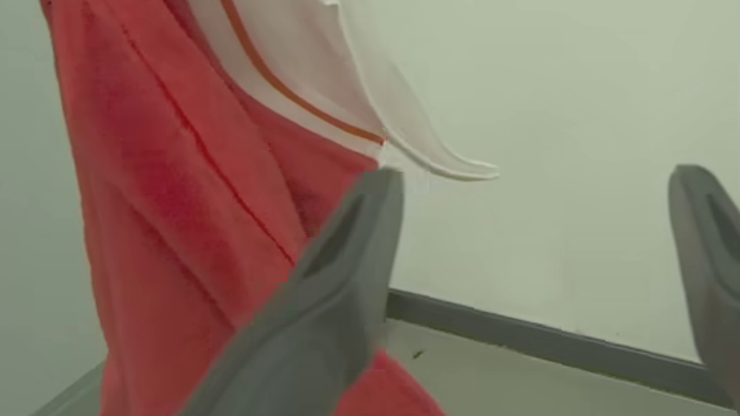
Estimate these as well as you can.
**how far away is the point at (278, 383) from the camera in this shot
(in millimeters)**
roughly 82 mm

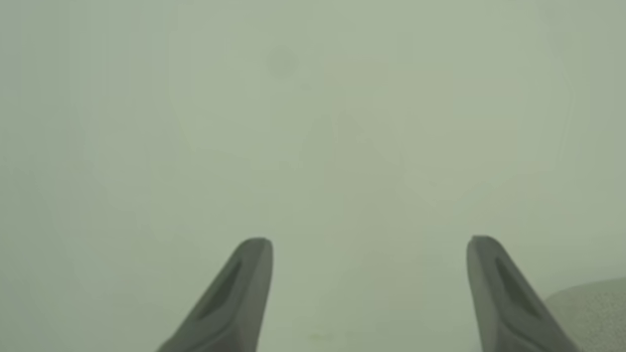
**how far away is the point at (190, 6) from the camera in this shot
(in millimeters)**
roughly 548 mm

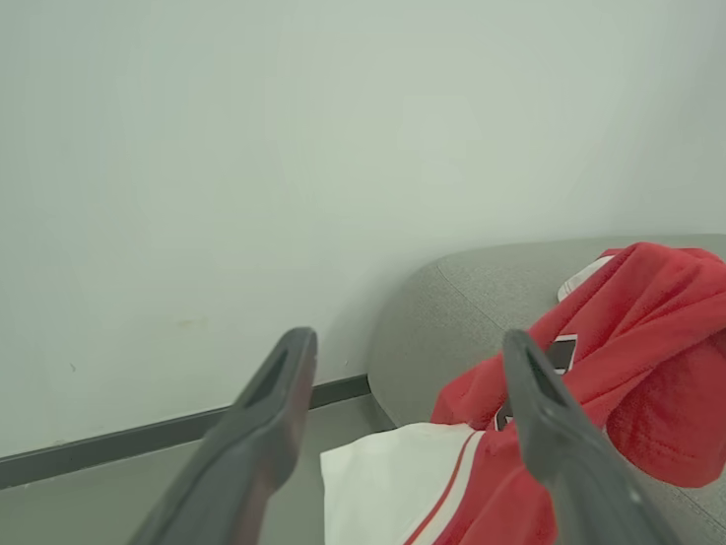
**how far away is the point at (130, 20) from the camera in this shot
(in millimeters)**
roughly 398 mm

